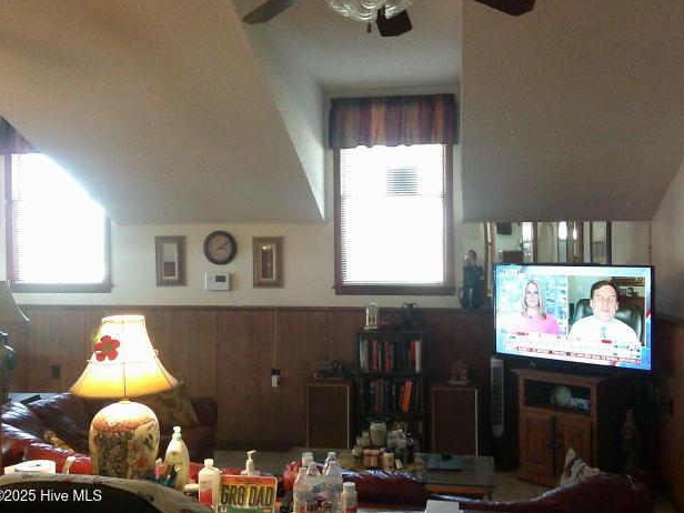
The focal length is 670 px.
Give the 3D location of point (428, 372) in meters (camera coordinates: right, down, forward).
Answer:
(0.69, 0.93, 5.41)

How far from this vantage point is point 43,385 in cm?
601

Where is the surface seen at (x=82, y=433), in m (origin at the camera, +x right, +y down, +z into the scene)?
(-1.63, 1.11, 4.22)

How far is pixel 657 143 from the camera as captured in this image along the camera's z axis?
4274mm

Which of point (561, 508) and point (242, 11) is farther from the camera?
point (242, 11)

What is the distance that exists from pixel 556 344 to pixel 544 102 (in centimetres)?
174

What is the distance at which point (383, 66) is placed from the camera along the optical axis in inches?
201

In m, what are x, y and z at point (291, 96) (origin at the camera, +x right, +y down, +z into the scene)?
(-0.36, -1.13, 4.74)

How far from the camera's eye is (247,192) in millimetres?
5330

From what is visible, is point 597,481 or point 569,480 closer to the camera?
point 597,481

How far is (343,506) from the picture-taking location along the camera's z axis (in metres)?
2.13

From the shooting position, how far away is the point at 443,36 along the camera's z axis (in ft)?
14.7

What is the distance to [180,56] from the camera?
3959mm

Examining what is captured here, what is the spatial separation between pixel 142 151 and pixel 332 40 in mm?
1600

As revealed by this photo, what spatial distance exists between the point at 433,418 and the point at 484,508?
2.88m

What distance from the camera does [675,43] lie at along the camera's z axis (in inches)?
137

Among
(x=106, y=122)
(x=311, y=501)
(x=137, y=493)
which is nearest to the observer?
(x=137, y=493)

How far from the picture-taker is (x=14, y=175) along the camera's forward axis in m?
6.12

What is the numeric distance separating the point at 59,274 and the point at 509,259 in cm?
401

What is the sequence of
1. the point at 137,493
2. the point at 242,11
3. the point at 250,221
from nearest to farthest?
the point at 137,493 → the point at 242,11 → the point at 250,221

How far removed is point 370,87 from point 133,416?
156 inches

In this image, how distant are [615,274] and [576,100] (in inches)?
49.1
